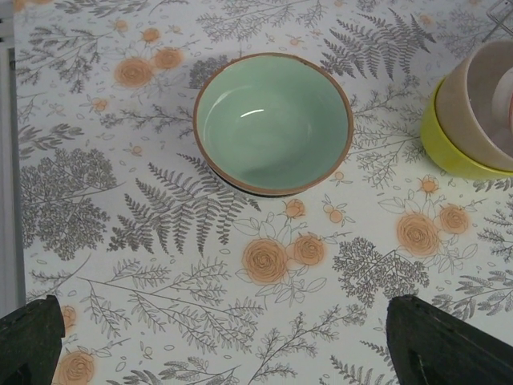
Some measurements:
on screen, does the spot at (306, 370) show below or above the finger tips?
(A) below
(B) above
A
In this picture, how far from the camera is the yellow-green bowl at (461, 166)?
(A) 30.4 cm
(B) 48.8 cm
A
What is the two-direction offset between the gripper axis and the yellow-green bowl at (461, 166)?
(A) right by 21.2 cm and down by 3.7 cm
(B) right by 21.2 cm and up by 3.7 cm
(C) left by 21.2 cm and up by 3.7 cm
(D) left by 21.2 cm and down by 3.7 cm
A
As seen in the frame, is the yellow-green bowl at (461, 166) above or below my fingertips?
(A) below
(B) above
B
